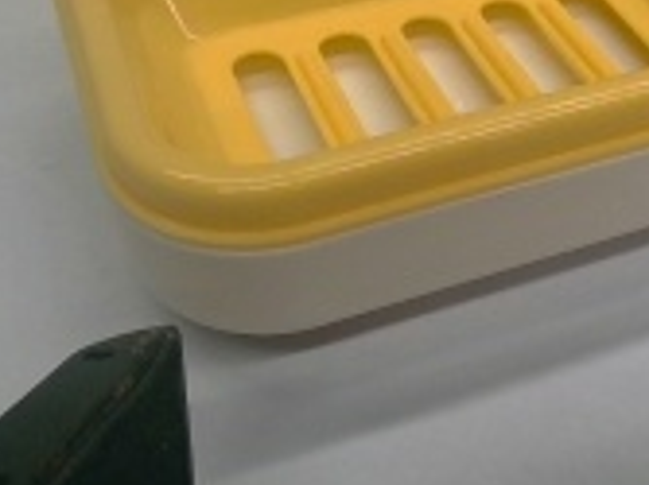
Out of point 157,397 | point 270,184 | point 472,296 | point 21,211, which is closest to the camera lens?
point 157,397

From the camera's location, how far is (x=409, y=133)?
0.367ft

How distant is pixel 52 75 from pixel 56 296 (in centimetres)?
6.0

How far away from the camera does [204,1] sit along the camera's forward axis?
6.81 inches

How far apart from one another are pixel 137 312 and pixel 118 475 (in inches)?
2.65

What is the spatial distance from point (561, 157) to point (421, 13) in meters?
0.072

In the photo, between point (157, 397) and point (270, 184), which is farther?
point (270, 184)

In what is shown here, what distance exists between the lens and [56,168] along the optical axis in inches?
6.55

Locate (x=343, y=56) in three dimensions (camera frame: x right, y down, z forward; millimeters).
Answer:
(4, -37, 175)

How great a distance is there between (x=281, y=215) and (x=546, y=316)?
5.1 centimetres

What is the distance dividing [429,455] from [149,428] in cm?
5.0

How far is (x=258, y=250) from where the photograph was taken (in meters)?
0.111

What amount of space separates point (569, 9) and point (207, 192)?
0.108 meters

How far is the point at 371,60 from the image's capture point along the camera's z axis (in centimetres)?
17.4

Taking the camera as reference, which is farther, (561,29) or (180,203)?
(561,29)

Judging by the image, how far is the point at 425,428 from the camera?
4.82 inches

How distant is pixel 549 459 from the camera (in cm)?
11.8

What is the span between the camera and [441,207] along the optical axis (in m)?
0.114

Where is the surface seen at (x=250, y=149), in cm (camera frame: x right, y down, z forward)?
(-1.3, -1.6, 15.4)

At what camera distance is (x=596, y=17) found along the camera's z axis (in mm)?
179

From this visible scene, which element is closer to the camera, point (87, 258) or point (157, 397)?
point (157, 397)

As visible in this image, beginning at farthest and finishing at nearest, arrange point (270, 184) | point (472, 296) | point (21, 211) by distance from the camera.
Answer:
1. point (21, 211)
2. point (472, 296)
3. point (270, 184)

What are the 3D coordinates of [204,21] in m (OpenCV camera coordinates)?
(-0.023, -0.043, 0.173)
